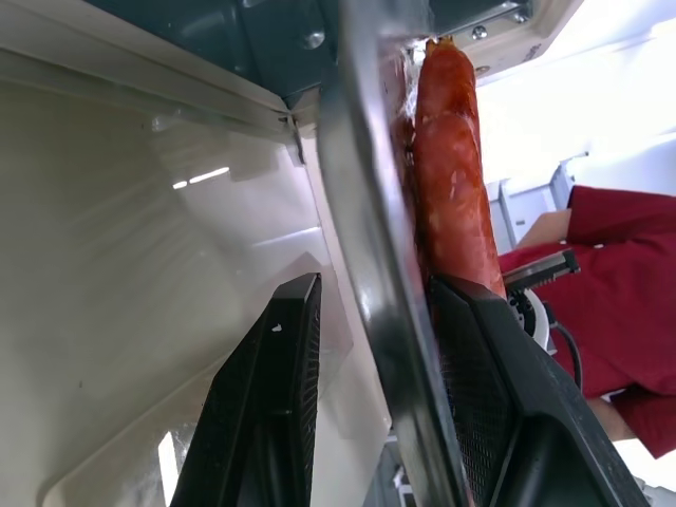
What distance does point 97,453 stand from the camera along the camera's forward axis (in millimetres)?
120

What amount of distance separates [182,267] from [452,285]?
0.125 metres

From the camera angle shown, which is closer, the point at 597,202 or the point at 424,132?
the point at 424,132

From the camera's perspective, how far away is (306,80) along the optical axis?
0.782 ft

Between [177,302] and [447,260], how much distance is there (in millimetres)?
114

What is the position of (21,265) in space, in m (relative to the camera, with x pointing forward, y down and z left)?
(0.111, 0.003, 0.087)

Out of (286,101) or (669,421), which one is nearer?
(286,101)

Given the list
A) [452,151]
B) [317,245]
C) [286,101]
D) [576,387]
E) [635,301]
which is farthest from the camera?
[635,301]

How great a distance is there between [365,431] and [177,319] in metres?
0.230

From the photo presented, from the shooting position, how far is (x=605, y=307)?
89.2 centimetres

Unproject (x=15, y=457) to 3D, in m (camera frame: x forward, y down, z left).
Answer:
(0.100, 0.050, 0.080)

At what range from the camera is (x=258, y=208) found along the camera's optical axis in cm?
24.3

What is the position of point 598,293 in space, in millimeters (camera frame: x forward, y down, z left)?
(907, 84, -575)

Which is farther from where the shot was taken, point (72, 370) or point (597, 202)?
point (597, 202)

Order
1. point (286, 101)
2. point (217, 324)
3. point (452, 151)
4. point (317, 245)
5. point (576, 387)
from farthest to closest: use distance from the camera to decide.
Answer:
point (317, 245)
point (286, 101)
point (217, 324)
point (452, 151)
point (576, 387)

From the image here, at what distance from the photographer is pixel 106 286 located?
13.5cm

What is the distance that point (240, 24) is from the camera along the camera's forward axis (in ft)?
0.763

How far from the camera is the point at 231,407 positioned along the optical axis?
0.060 m

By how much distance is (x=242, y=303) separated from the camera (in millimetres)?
208

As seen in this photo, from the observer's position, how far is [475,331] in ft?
0.224

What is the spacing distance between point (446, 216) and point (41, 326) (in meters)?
0.113

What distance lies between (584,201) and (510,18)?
39.14 inches

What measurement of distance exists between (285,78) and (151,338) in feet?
0.543
